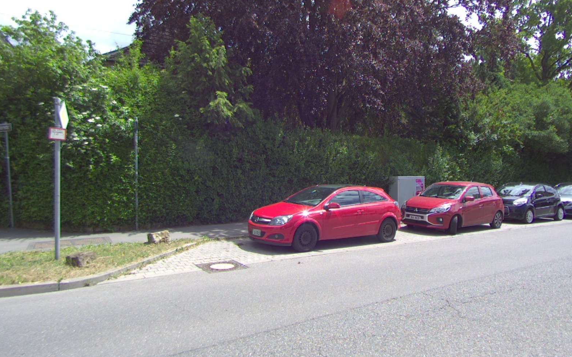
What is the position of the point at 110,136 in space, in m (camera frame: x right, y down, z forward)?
(-4.82, -1.10, 9.50)

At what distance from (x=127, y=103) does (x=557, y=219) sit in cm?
1561

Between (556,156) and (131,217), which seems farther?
(556,156)

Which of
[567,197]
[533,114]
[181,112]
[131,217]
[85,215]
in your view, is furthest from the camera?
[533,114]

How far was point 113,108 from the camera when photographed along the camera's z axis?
9830 millimetres

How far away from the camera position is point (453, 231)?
10733 millimetres

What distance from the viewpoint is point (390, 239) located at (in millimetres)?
9202

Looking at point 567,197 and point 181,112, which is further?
point 567,197

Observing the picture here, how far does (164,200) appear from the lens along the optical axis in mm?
10276

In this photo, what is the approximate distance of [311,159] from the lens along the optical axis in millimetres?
13391

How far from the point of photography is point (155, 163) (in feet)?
33.1

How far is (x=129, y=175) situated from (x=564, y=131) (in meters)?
23.5

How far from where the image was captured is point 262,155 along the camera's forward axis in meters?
12.3

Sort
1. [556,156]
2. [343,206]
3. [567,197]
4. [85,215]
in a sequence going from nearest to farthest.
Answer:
[343,206] < [85,215] < [567,197] < [556,156]

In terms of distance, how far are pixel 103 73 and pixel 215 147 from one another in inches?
153

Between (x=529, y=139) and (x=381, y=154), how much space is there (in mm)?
11106

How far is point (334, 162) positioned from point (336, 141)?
3.90 ft

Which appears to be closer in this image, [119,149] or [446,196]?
[119,149]

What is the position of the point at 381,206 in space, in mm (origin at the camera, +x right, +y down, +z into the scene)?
(2419, 676, 9268)

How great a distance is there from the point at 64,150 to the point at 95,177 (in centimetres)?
101

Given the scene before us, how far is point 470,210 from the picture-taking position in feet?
37.7

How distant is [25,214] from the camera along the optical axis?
9.61m

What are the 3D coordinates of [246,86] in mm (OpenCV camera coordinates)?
(-1293, -2839, 11370)
